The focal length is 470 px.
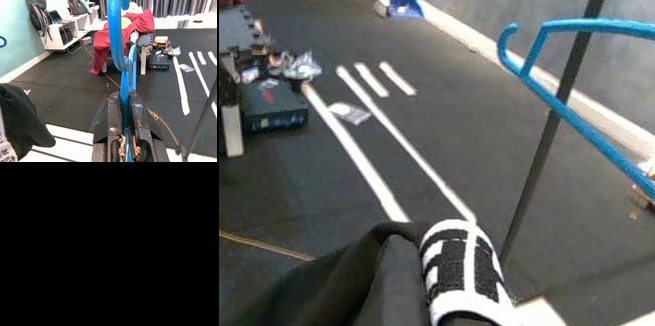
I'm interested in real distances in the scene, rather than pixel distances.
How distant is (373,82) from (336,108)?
0.287 m

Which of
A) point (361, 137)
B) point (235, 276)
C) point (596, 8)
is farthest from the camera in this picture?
point (361, 137)

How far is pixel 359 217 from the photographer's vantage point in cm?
123.1

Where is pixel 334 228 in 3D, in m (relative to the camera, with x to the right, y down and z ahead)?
(-0.267, 0.170, 1.178)

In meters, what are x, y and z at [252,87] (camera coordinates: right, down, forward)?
(-0.631, -0.261, 1.549)

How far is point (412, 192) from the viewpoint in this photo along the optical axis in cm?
137.1

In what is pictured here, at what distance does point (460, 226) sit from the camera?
0.326 feet

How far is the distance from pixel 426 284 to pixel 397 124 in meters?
1.623

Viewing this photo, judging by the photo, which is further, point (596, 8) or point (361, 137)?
point (361, 137)

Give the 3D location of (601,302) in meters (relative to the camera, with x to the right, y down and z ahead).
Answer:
(0.408, 0.351, 1.185)

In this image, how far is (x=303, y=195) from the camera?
49.57 inches

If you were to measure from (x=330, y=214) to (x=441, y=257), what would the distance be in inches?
46.23

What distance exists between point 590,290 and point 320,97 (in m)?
1.141

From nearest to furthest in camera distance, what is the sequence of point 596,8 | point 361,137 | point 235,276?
point 596,8 < point 235,276 < point 361,137

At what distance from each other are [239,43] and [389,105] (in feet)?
2.506

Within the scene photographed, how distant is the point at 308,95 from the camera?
5.696 feet

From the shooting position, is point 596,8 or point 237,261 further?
point 237,261

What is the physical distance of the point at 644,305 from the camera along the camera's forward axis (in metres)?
1.213

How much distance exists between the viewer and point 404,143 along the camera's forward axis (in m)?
1.587

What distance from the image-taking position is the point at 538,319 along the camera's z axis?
1098 mm

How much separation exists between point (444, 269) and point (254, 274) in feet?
3.393

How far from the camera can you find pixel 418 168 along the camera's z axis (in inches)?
58.27

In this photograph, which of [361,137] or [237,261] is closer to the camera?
[237,261]
